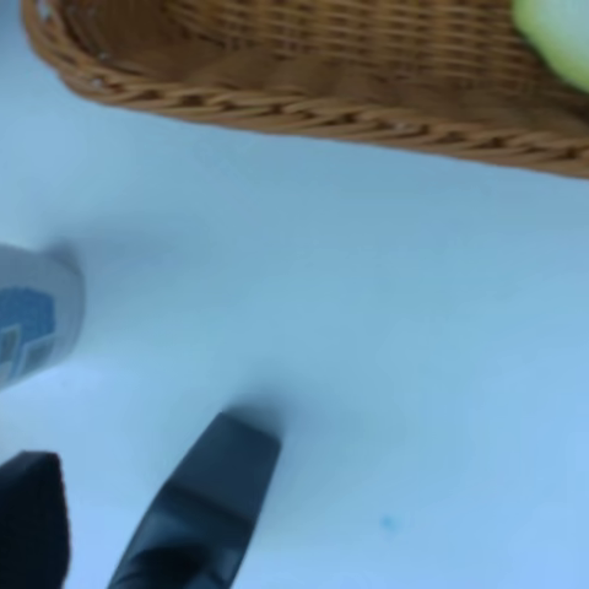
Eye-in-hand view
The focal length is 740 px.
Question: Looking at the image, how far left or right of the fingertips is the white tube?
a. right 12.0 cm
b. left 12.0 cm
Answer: b.

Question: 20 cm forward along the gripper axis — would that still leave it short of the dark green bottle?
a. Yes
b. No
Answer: b.

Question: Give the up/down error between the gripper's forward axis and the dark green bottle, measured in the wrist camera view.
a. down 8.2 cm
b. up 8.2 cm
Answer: a.

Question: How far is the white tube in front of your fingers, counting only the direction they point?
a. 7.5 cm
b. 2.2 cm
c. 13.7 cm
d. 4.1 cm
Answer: c.

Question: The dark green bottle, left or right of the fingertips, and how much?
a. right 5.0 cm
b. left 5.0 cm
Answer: b.

